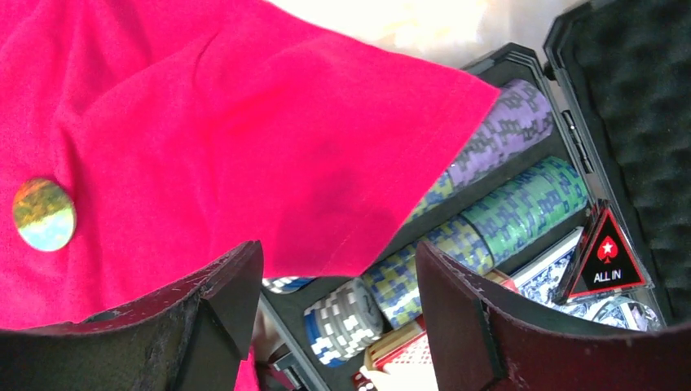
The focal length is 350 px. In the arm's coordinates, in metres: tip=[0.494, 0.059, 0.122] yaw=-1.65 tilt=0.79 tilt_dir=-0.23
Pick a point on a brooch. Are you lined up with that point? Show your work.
Brooch: at (44, 214)
Spot straight below the gripper: (327, 231)
Error right in the image ≈ -0.164 m
Error up in the image ≈ 0.003 m
Image right, in the arm's axes = (cos(yaw), sin(yaw)) = (cos(-1.65), sin(-1.65)) = (-0.079, -0.997)
Image up, in the arm's axes = (-sin(yaw), cos(yaw)) = (0.997, -0.079)
Move = error right × image right + error up × image up = -0.164 × (-0.079, -0.997) + 0.003 × (0.997, -0.079) = (0.016, 0.163) m
Goal = tip + move = (0.494, 0.059) + (0.016, 0.163) = (0.510, 0.222) m
Distance to move = √(0.016² + 0.163²) = 0.164 m
Lined up (within 0.02 m)? 0.164 ≥ 0.02, so no
